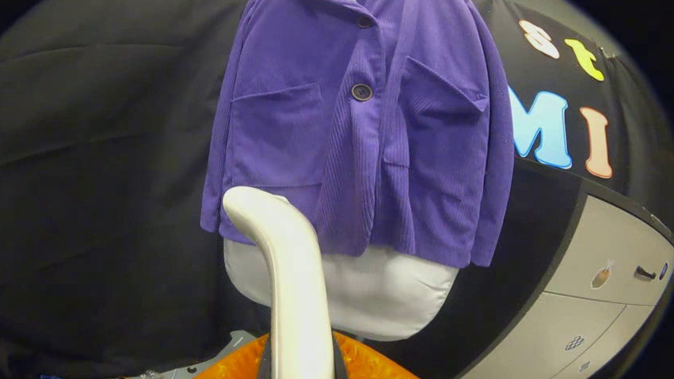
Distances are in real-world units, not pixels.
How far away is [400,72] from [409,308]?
0.314 m

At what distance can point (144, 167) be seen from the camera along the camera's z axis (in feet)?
2.107

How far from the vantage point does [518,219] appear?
14.71 inches

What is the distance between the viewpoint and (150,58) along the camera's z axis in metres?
0.560

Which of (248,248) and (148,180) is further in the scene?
(148,180)

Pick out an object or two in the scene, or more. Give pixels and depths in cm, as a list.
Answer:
- steamer [293,310]: 10.1 cm
- jacket [359,111]: 26.2 cm
- white form [381,293]: 29.0 cm

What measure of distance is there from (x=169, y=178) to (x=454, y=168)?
810 mm

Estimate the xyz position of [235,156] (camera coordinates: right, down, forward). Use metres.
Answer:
(-0.139, -0.057, 0.340)

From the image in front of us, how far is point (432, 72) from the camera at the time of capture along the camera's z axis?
0.748 ft

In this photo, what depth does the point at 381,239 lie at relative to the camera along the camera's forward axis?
271 millimetres

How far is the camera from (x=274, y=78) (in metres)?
0.310

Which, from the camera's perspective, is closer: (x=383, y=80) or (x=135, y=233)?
(x=383, y=80)

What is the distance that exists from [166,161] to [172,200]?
0.153 m

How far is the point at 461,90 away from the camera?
0.821 ft

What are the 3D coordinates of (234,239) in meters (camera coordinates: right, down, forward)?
(-0.146, 0.080, 0.346)

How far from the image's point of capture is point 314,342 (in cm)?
9.0

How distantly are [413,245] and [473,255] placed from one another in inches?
3.79

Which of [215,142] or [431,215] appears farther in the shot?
[215,142]
